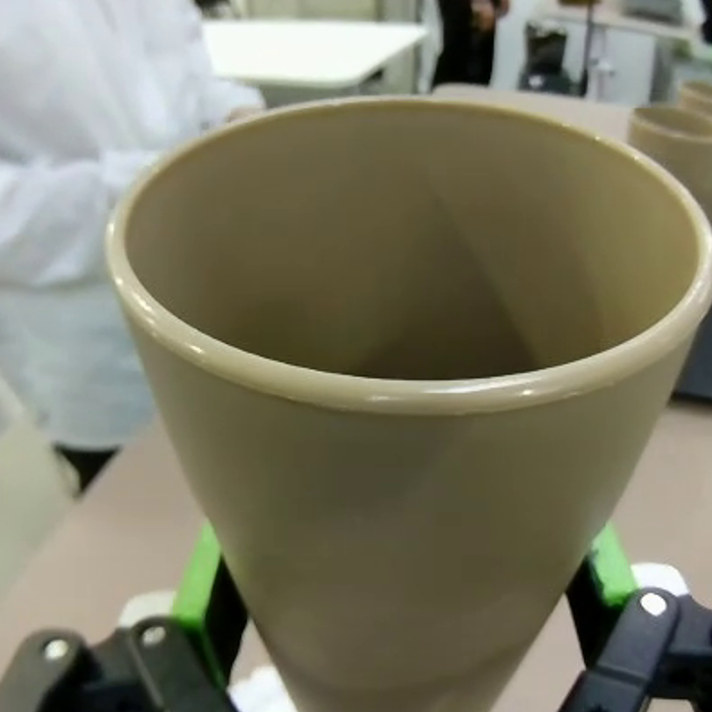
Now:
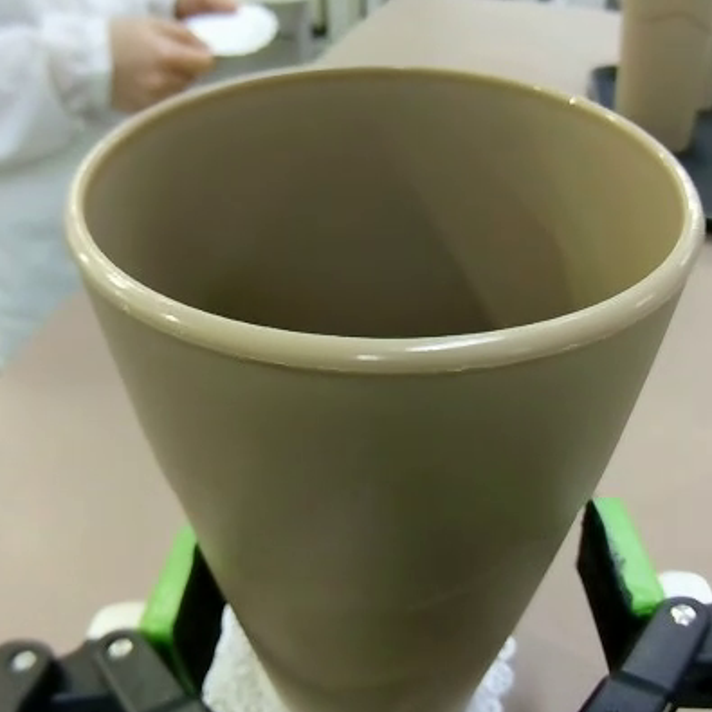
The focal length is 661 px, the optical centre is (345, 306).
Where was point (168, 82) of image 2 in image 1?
hidden
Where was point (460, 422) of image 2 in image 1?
on the gripper
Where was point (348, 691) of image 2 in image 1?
on the gripper
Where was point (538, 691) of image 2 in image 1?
out of view
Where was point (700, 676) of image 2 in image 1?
on the gripper
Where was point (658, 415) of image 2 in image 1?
hidden
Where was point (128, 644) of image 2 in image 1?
on the gripper
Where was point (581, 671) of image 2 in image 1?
out of view
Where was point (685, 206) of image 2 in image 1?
on the gripper
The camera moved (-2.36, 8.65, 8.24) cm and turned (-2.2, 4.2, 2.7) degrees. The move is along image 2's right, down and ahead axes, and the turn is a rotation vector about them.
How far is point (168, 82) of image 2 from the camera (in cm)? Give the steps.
Same point in image 1: hidden, so can't triangulate
Depth ≈ 51.9 cm
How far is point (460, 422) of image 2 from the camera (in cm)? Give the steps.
Same point in image 1: it moves with the camera, so can't triangulate
Depth ≈ 5.8 cm
